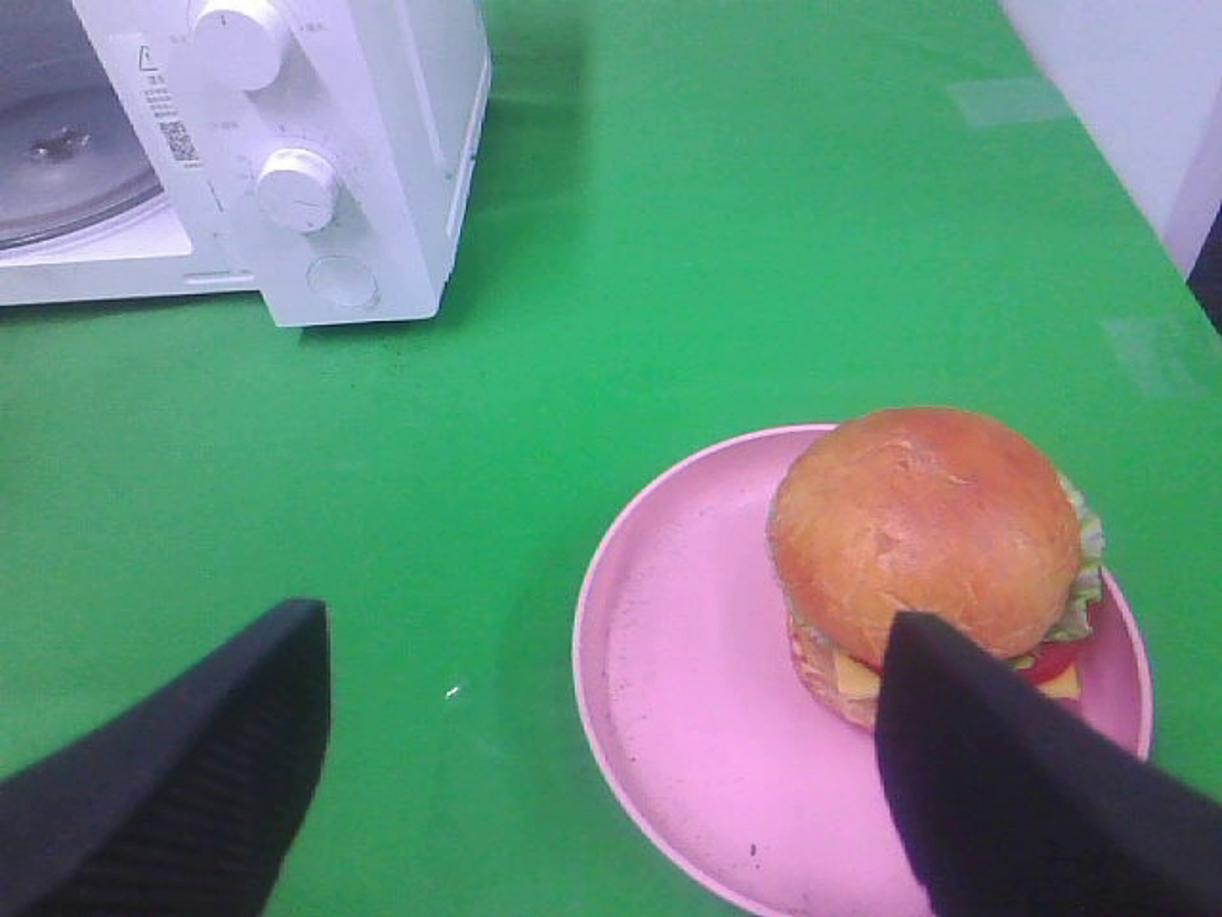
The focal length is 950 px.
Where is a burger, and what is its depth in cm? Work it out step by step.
Position in the image: (928, 545)
Edges: (781, 583), (1102, 535)
Span in the image = √((1102 − 781)² + (583 − 535)²) = 325 px
Physical span ≈ 10.2 cm
Distance from the camera = focal length × physical span / span in the image = 950 × 10.2 / 325 = 29.8 cm
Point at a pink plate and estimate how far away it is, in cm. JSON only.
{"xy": [640, 669], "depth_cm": 37.2}
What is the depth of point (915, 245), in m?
0.541
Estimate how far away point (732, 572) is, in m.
0.399
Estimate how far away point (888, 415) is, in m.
0.339
